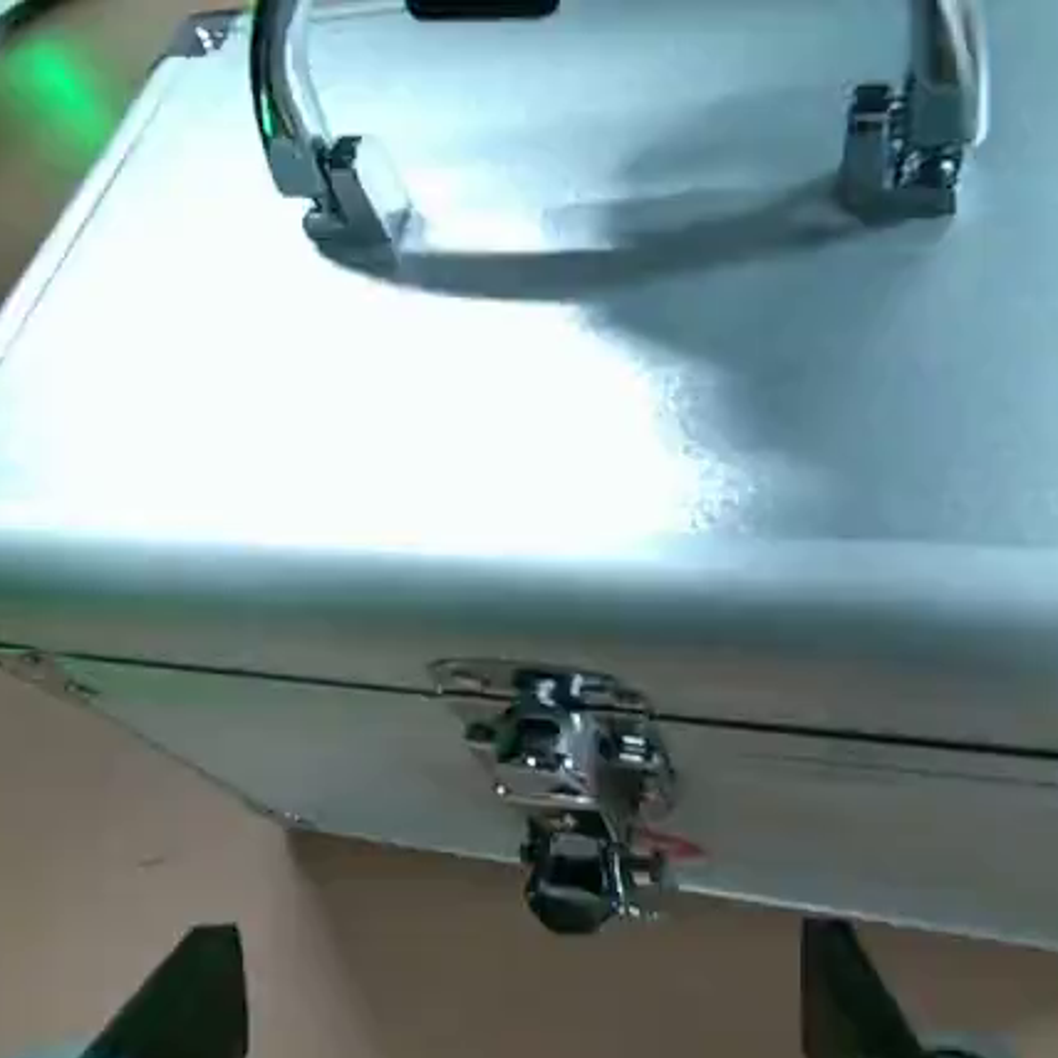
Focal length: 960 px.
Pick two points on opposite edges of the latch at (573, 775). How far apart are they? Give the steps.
Actual size ~ 2.7 cm
Opposite edges: (509, 803), (660, 739)
Size in the image = sqrt((660 - 509)**2 + (803 - 739)**2) = 164 px
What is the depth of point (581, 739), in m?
0.143
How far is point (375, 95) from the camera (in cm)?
18.8
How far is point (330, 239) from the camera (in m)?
0.169
